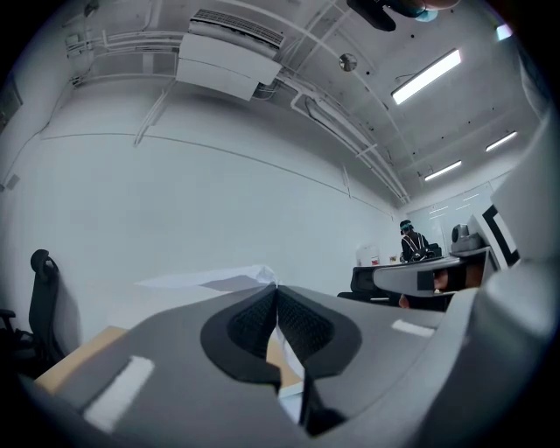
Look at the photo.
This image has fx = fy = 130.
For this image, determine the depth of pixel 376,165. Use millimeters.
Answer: 1990 mm
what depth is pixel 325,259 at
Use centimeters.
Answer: 125.2 cm
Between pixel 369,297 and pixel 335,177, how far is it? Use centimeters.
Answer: 169.5 cm
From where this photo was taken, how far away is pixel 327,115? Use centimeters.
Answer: 129.5 cm
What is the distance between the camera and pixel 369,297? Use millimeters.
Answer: 538 mm
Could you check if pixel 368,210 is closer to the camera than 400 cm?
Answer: yes
